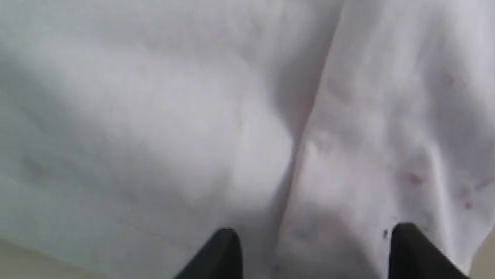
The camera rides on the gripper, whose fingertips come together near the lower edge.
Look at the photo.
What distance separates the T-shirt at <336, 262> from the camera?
6 in
